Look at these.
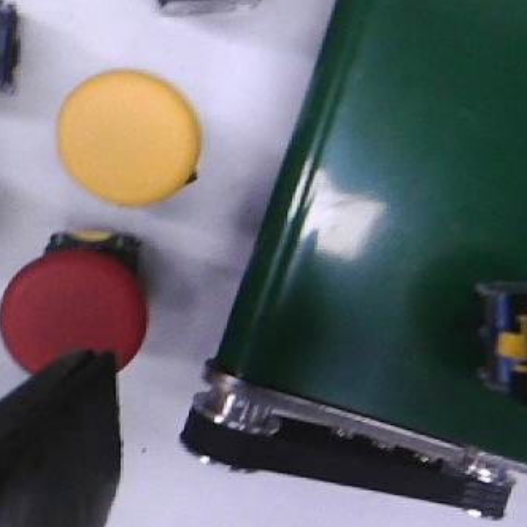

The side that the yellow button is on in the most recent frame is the left.
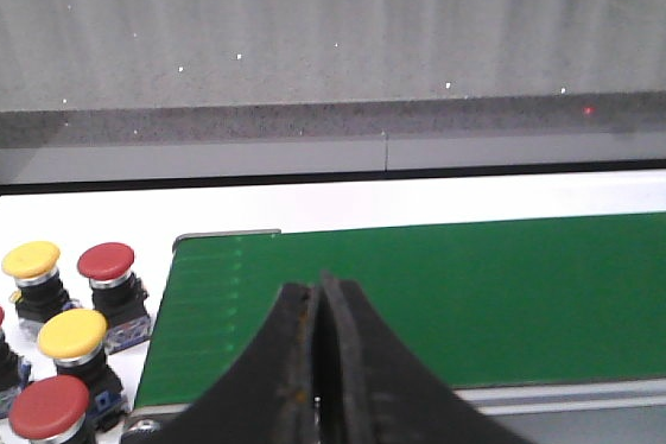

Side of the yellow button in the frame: left.
